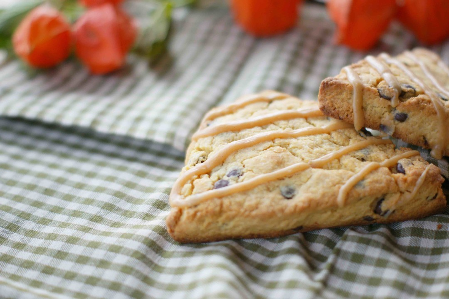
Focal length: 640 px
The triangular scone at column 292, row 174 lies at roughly twenty-four centimetres from the camera.
